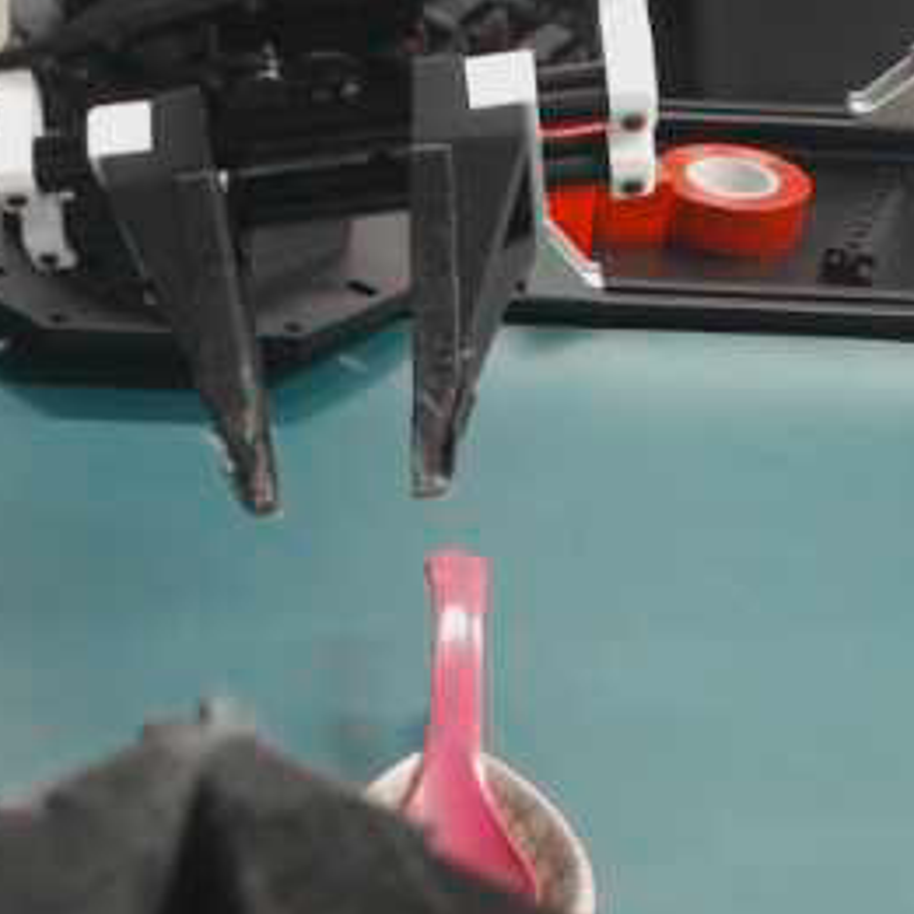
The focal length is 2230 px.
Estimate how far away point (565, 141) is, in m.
0.47
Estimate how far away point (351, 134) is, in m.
0.47
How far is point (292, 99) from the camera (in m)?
0.47
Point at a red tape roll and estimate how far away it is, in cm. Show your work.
Location: (740, 197)
Edge pixels: (674, 201), (810, 201)
Apparent size = 810 - 674 = 136 px
Actual size ~ 5.1 cm
Distance = focal length * actual size / apparent size = 2230 * 5.1 / 136 = 83.6 cm
